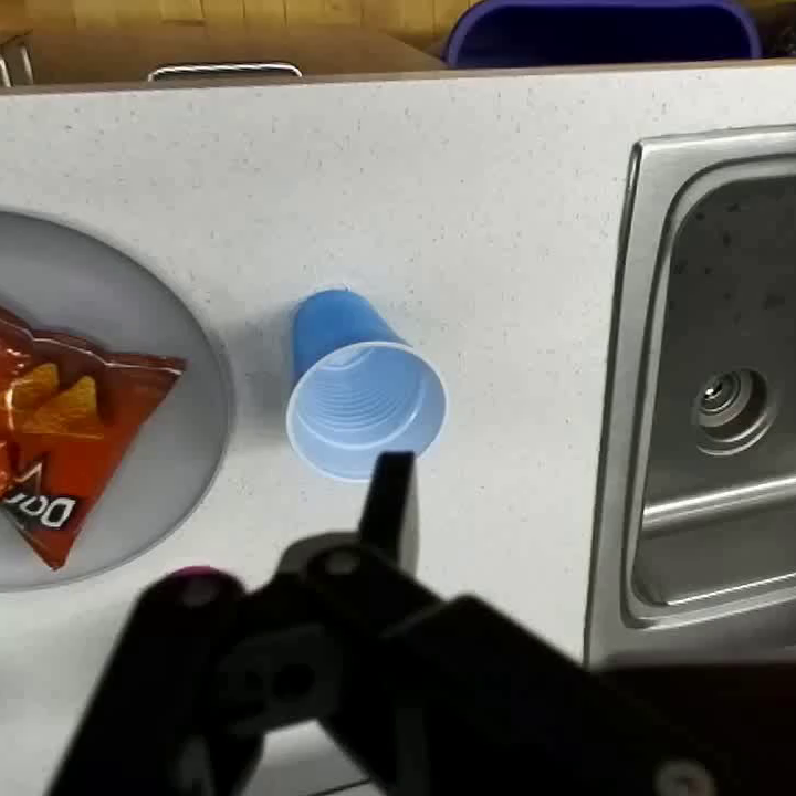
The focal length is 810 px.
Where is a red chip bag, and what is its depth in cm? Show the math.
Location: (55, 396)
Edges: (7, 515), (65, 334)
Apparent size = √((65 - 7)² + (515 - 334)²) = 190 px
Physical size ≈ 11.0 cm
Distance = focal length × physical size / apparent size = 810 × 11.0 / 190 = 46.9 cm
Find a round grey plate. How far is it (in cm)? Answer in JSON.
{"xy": [25, 261], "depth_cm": 46.6}
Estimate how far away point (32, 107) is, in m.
0.43
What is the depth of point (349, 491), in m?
0.61
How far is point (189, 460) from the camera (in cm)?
55.2
